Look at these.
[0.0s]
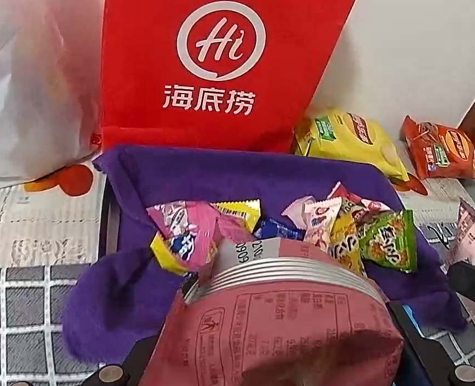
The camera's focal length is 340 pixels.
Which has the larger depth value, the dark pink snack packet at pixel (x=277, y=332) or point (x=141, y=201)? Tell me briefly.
Point (x=141, y=201) is further away.
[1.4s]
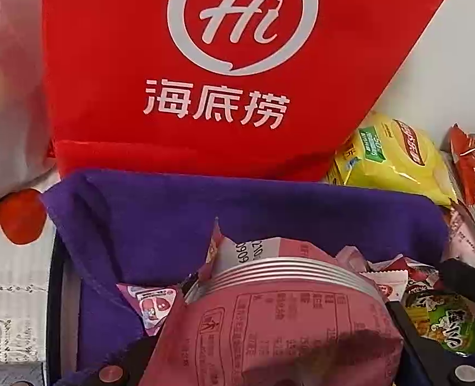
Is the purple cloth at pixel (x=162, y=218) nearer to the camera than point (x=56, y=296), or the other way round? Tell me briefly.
That would be point (x=56, y=296).
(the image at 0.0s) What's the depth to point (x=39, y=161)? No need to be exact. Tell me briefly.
It's roughly 0.31 meters from the lens.
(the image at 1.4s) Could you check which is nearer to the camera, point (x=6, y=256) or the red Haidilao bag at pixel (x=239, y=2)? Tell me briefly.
The red Haidilao bag at pixel (x=239, y=2) is nearer the lens.
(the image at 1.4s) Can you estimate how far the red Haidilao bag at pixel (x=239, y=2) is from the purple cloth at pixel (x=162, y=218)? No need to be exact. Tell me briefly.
Straight line: 0.15 meters.
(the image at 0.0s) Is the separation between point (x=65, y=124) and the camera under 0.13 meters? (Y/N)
N
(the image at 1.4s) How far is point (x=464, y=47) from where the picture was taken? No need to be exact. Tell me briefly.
Close to 0.33 meters.
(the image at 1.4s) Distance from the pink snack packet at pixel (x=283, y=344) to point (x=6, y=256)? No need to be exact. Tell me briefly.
Close to 0.22 meters.
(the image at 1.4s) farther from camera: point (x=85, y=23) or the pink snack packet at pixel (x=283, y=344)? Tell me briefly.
Farther: point (x=85, y=23)
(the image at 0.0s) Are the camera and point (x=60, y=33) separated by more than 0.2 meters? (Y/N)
Y
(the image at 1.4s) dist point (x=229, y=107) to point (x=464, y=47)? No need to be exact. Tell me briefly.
Looks like 0.33 meters.
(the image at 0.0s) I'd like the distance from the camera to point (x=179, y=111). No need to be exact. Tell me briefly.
The depth is 0.35 meters.
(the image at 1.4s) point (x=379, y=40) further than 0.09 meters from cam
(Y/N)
Y
